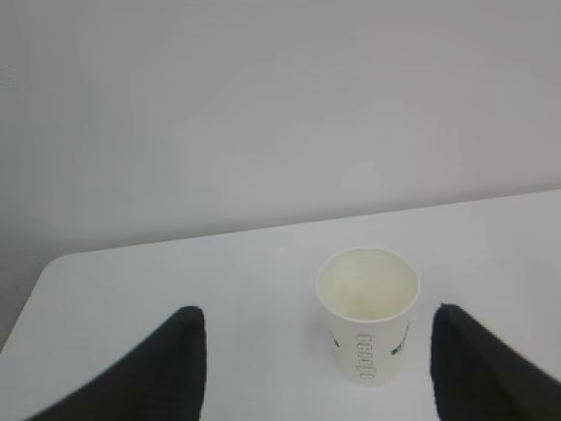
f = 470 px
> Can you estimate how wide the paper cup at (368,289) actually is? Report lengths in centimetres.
7.5
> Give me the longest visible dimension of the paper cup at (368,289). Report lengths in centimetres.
12.3
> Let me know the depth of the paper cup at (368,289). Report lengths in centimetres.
45.3
